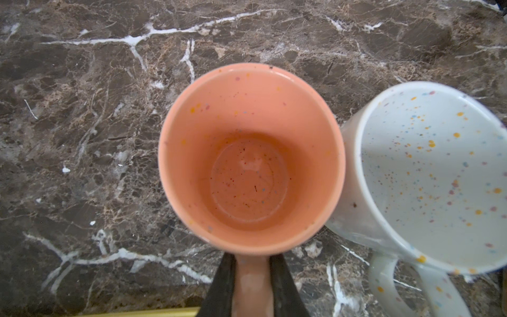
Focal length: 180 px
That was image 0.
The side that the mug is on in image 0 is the right.
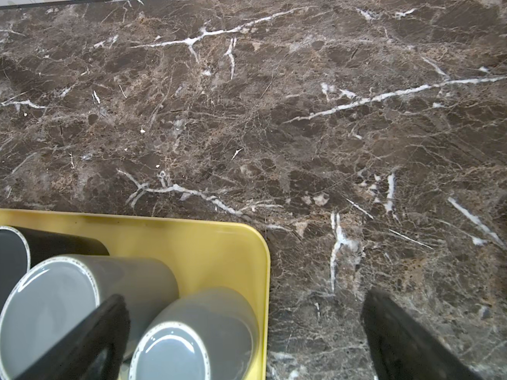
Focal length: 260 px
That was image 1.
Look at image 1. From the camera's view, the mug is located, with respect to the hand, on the left.
